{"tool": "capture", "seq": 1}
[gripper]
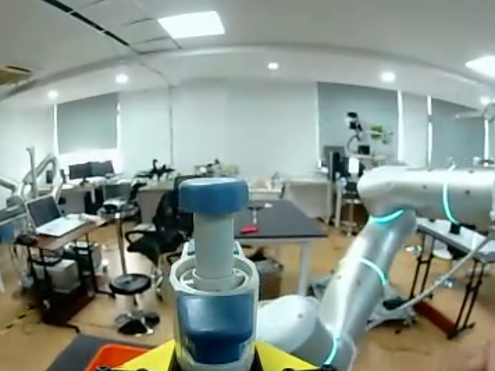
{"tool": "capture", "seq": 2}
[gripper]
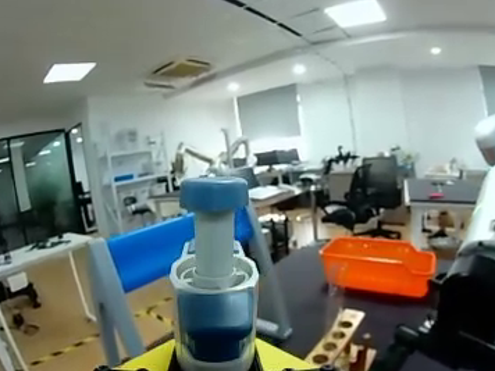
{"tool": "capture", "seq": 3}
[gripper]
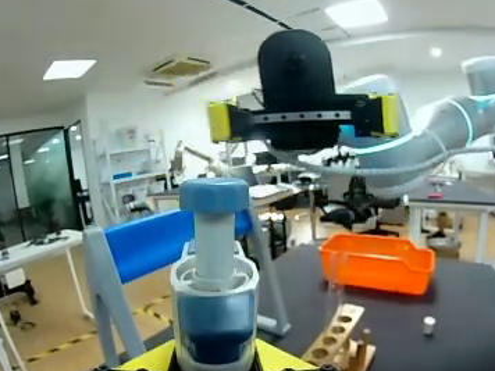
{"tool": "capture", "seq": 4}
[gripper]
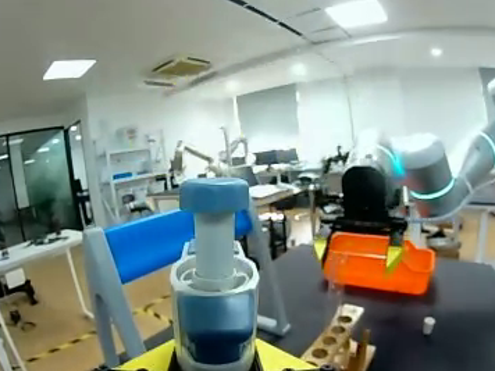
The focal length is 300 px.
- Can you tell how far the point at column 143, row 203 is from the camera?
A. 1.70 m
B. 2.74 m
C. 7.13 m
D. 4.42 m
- D
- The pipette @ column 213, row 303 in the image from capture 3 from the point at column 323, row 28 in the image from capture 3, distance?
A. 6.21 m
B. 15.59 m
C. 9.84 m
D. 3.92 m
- D
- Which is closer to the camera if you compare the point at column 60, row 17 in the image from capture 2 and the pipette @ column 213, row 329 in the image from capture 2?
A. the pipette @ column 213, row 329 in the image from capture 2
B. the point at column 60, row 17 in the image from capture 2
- A
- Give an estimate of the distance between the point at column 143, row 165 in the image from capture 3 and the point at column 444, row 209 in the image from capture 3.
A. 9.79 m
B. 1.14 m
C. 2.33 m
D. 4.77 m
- D
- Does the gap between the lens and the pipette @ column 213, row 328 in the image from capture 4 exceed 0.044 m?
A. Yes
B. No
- A
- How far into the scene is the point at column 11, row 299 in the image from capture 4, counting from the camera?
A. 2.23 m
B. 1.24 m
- A
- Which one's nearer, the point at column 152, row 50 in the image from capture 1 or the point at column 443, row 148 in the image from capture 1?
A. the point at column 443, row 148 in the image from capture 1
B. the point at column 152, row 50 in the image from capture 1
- B
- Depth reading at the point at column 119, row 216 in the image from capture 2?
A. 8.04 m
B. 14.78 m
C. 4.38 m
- C
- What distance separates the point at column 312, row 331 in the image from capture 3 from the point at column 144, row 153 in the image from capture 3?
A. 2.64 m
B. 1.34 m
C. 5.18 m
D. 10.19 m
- C
